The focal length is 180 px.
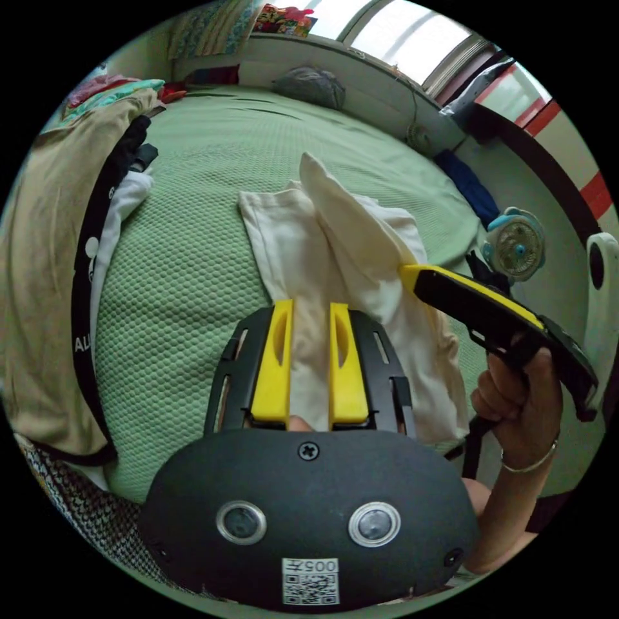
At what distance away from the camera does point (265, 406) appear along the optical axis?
0.211 ft

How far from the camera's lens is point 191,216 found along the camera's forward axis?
145mm

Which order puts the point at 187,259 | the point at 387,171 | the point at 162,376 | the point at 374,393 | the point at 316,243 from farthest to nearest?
the point at 387,171
the point at 316,243
the point at 187,259
the point at 162,376
the point at 374,393

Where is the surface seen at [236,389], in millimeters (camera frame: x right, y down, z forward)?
(-32, 32, 69)

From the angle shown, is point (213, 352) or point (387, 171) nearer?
point (213, 352)

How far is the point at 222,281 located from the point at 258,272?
33 mm

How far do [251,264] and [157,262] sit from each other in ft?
0.299

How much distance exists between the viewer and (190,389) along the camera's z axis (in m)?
0.119

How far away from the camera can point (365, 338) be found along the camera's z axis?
0.094m

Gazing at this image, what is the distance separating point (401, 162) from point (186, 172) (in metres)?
0.690

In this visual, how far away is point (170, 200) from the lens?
0.458 feet

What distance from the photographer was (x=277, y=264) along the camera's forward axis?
0.170m

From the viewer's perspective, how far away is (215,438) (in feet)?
0.154

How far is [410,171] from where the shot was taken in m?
0.457

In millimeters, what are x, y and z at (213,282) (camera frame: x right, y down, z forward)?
(-84, -27, 141)

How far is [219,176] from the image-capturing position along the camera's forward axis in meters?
0.171

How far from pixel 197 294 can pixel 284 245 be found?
96mm

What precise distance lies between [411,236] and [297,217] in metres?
0.172

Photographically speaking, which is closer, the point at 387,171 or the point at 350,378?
the point at 350,378

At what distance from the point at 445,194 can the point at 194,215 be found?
34.19 inches

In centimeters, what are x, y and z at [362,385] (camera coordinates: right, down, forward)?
(2.2, 3.1, 7.2)

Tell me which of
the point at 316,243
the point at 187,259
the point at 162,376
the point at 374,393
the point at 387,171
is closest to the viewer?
the point at 374,393

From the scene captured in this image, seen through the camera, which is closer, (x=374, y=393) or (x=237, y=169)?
(x=374, y=393)
